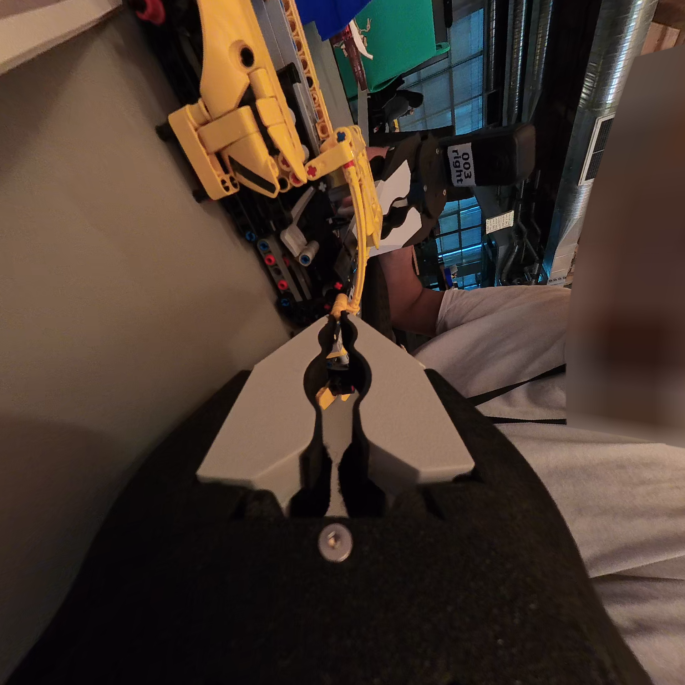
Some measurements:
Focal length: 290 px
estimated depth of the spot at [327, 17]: 11.9 inches
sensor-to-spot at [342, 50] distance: 30.4 inches
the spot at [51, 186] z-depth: 3.1 inches
